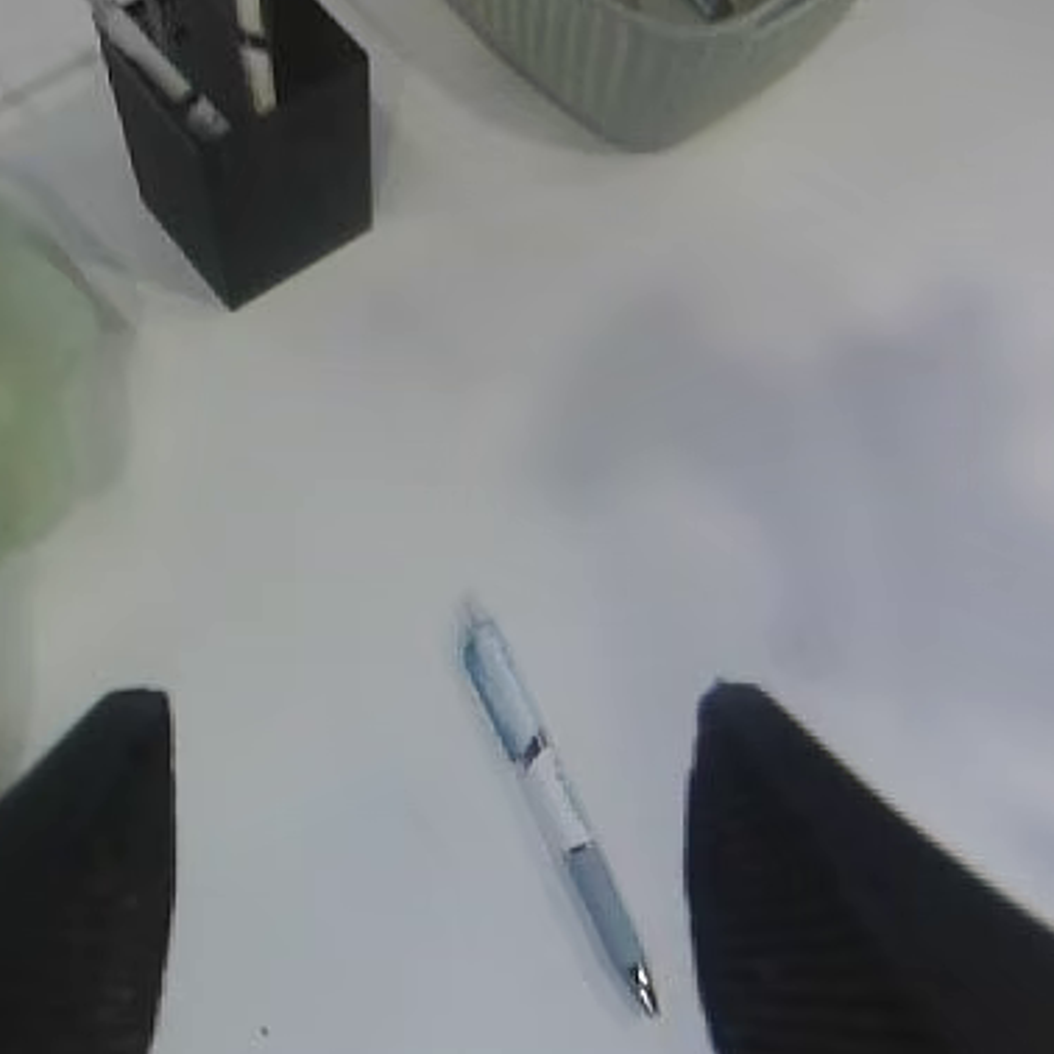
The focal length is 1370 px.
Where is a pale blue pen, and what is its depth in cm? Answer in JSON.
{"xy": [489, 662], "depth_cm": 48.1}
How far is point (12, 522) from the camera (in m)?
0.508
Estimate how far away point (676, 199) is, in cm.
58.4
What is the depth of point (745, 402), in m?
0.539
